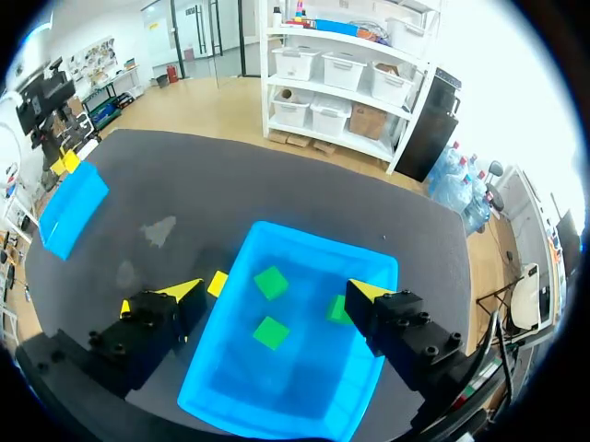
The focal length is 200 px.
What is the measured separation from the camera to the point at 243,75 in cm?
266.4

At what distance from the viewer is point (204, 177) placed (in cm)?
35.1

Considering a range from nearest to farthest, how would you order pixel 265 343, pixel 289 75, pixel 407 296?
pixel 407 296, pixel 265 343, pixel 289 75

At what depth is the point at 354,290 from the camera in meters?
0.10

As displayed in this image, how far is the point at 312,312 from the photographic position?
8.51 inches

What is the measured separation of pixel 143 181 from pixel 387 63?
1.71 m

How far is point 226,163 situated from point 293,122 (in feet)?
4.01

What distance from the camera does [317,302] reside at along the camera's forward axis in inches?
8.80

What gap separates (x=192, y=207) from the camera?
1.019ft

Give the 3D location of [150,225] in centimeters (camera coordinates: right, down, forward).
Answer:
(-23.4, 1.9, 28.8)

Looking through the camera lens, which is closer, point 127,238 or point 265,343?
point 265,343

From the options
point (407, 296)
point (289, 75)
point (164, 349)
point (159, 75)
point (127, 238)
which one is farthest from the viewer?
point (159, 75)

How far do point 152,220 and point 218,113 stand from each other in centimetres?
203.6

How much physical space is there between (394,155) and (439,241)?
125.6cm

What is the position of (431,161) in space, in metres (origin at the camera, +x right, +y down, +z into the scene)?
(1.168, -0.418, 1.162)

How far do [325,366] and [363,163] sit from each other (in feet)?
4.95

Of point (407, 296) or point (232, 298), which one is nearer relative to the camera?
point (407, 296)

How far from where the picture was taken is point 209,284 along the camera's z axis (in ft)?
0.79

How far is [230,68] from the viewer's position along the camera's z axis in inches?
101.13

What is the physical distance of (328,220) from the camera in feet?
0.99

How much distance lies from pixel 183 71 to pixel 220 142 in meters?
4.12

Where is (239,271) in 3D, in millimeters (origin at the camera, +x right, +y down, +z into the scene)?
(-44, 56, 185)

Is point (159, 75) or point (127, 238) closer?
point (127, 238)
